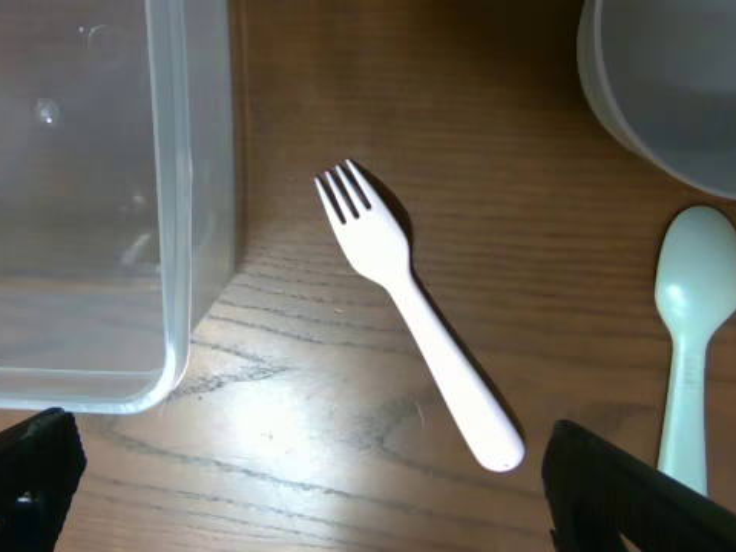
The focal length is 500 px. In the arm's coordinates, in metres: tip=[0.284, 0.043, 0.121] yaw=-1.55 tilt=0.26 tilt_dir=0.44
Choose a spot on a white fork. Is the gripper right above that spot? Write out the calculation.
White fork: pixel (368, 232)
Spot straight below the gripper: (339, 293)
Offset right in the image ≈ 0.013 m
Offset up in the image ≈ 0.030 m
Image right, in the arm's axes = (cos(yaw), sin(yaw)) = (cos(-1.55), sin(-1.55)) = (0.021, -1.000)
Image up, in the arm's axes = (-sin(yaw), cos(yaw)) = (1.000, 0.021)
Move = offset right · image right + offset up · image up = 0.013 · (0.021, -1.000) + 0.030 · (1.000, 0.021) = (0.030, -0.012) m
Target = tip + move = (0.284, 0.043) + (0.030, -0.012) = (0.314, 0.031) m
Length of the move = √(0.030² + (-0.012)²) = 0.032 m
Lined up (within 0.02 m)? 0.032 ≥ 0.02, so no
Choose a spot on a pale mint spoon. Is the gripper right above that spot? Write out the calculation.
Pale mint spoon: pixel (703, 269)
Spot straight below the gripper: (339, 293)
Offset right in the image ≈ 0.146 m
Offset up in the image ≈ 0.017 m
Image right, in the arm's axes = (cos(yaw), sin(yaw)) = (cos(-1.55), sin(-1.55)) = (0.021, -1.000)
Image up, in the arm's axes = (-sin(yaw), cos(yaw)) = (1.000, 0.021)
Move = offset right · image right + offset up · image up = 0.146 · (0.021, -1.000) + 0.017 · (1.000, 0.021) = (0.020, -0.146) m
Target = tip + move = (0.284, 0.043) + (0.020, -0.146) = (0.304, -0.103) m
Length of the move = √(0.020² + (-0.146)²) = 0.147 m
Lined up (within 0.02 m)? 0.147 ≥ 0.02, so no
